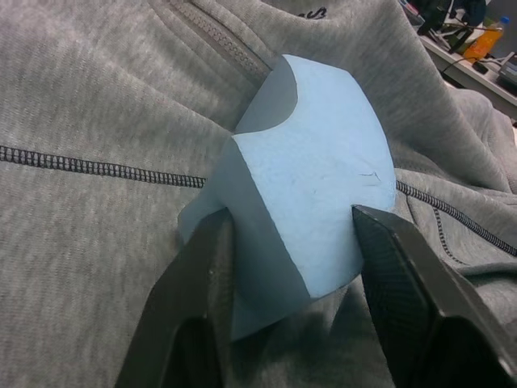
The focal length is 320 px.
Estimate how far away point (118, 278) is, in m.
0.090
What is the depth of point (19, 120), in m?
0.101
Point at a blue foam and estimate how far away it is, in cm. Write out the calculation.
Pixel: (289, 179)
Edge pixels: (220, 160), (358, 248)
Span in pixels = √((358 - 220)² + (248 - 160)²) = 164 px
Physical span ≈ 4.7 cm
Depth = focal length × physical span / span in pixels = 320 × 4.7 / 164 = 9.2 cm
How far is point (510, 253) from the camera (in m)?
0.183
